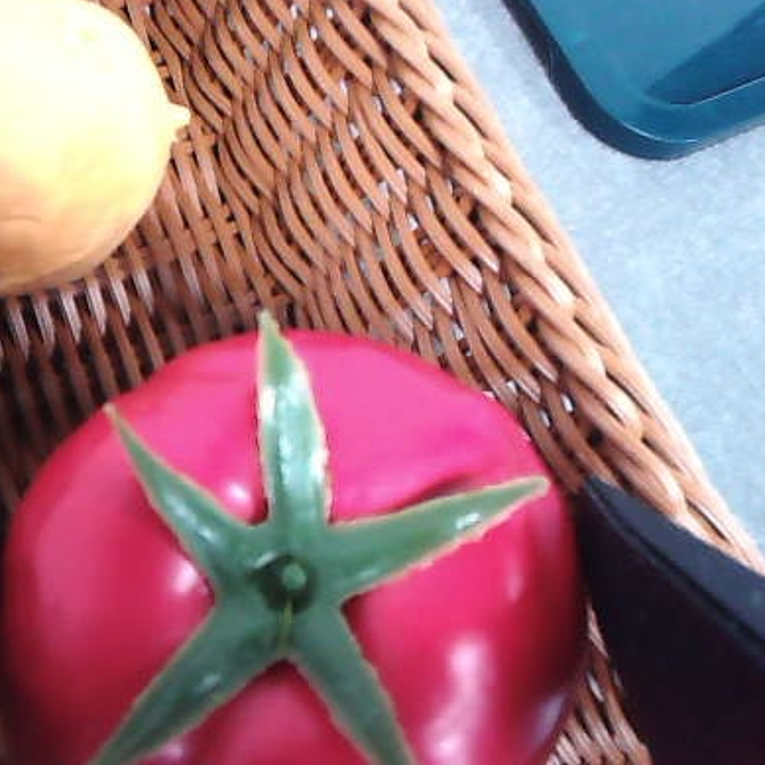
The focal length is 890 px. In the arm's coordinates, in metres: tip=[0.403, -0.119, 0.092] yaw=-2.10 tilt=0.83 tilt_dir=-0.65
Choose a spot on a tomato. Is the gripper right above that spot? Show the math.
Tomato: pixel (295, 569)
Where the gripper would land: (299, 508)
Offset right in the picture ≈ -0.003 m
Offset up in the picture ≈ -0.011 m
Picture right, in the arm's axes = (cos(yaw), sin(yaw)) = (cos(-2.10), sin(-2.10)) = (-0.505, -0.863)
Picture up, in the arm's axes = (-sin(yaw), cos(yaw)) = (0.863, -0.505)
Move = offset right × picture right + offset up × picture up = -0.003 × (-0.505, -0.863) + (-0.011) × (0.863, -0.505) = (-0.008, 0.008) m
New position = tip + move = (0.403, -0.119) + (-0.008, 0.008) = (0.395, -0.111) m
Length of the move = √((-0.008)² + 0.008²) = 0.011 m
Lined up (within 0.02 m)? 0.011 < 0.02, so yes
